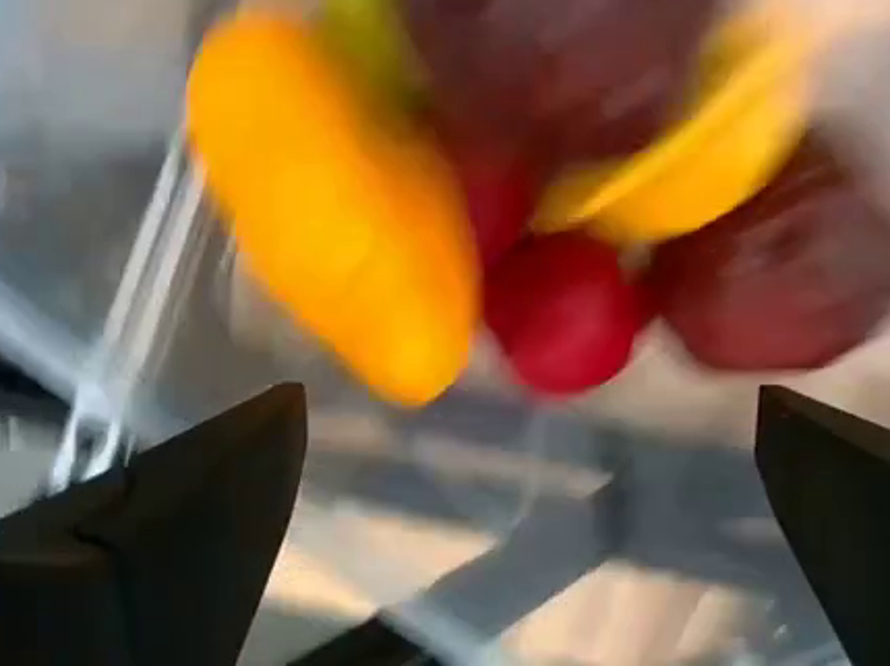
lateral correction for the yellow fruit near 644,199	right
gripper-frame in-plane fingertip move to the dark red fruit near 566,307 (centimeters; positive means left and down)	-2.1, 2.5
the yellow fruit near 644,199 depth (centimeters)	19.6
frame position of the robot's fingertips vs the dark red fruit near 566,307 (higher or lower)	lower
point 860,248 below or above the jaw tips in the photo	above
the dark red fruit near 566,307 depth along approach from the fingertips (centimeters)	11.0
